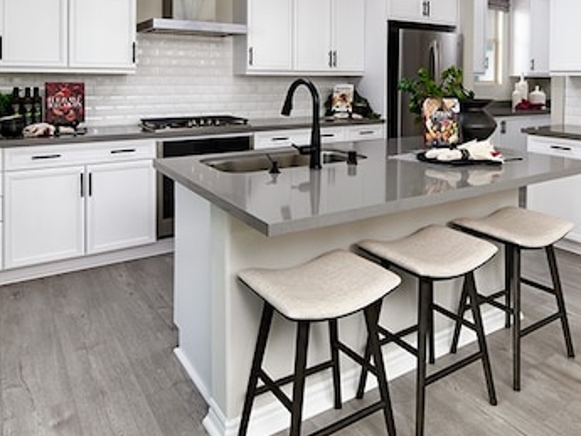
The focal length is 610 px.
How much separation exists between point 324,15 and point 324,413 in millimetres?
3917

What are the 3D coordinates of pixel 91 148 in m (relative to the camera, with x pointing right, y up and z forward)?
(-1.30, 0.47, 4.24)

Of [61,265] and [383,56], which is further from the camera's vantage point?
[383,56]

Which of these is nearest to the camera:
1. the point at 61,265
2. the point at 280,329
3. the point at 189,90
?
the point at 280,329

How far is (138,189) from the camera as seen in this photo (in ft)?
14.7

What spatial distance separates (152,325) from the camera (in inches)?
133

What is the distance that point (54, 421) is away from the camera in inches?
98.1

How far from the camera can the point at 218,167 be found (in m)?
2.80

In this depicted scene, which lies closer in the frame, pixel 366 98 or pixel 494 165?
pixel 494 165

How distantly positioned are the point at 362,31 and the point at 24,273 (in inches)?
137

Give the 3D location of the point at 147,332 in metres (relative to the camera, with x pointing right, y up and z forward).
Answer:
(-0.72, -0.58, 3.29)

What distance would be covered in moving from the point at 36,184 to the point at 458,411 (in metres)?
3.00

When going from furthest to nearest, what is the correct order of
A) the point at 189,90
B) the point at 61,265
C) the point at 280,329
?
the point at 189,90
the point at 61,265
the point at 280,329

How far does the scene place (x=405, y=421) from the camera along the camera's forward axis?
2.34m

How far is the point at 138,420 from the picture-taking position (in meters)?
2.48

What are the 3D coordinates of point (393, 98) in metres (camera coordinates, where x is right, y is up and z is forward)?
(0.96, 1.12, 5.57)

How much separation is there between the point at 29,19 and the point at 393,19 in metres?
3.02

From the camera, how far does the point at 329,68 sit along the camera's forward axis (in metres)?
5.53

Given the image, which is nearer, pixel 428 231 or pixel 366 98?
pixel 428 231

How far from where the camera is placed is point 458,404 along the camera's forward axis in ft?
8.01

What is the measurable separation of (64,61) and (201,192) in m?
2.72

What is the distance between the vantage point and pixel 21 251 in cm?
412

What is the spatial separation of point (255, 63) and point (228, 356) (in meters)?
3.40
